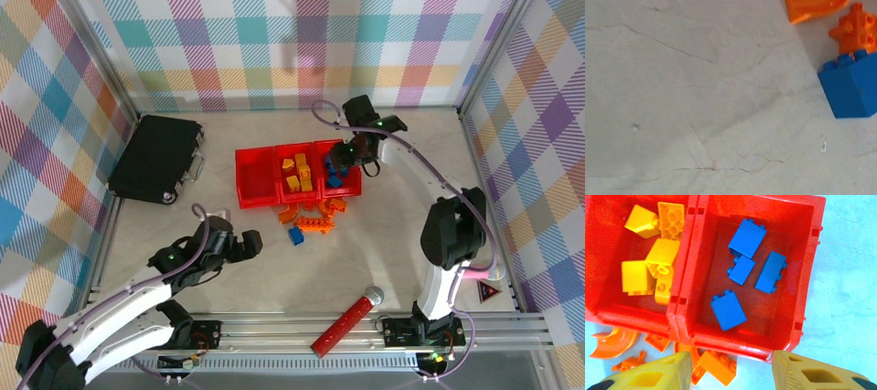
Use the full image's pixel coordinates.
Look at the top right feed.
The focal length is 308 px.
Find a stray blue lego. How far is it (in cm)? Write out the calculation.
Position in the image: (856, 84)
Opposite edges: (843, 54), (869, 117)
Size in the image = √((869 - 843)² + (117 - 54)²) = 68 px
Actual size ≈ 4.6 cm
Distance = focal length × actual size / size in the image = 308 × 4.6 / 68 = 20.8 cm
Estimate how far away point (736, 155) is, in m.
0.198
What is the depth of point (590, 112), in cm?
16.6
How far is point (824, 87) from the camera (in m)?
0.231
